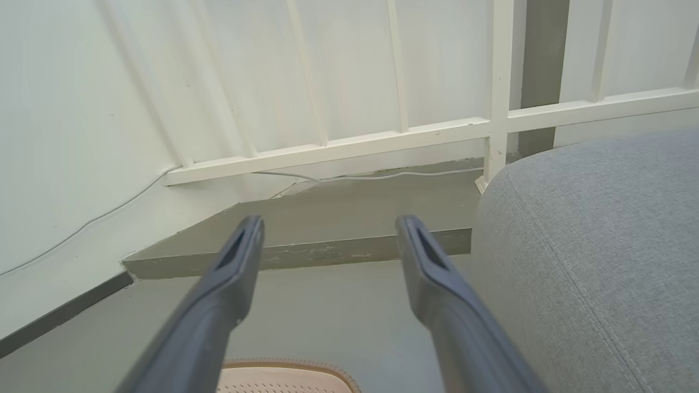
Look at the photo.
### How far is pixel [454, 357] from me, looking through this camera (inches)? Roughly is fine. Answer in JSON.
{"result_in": 3}

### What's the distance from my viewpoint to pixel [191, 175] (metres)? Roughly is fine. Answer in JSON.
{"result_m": 0.88}

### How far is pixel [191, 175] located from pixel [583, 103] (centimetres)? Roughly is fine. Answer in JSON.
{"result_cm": 97}

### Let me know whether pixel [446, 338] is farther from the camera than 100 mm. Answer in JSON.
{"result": false}

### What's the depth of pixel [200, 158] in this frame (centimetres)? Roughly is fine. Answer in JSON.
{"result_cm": 95}

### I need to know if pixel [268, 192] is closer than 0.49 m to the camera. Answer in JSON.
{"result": false}

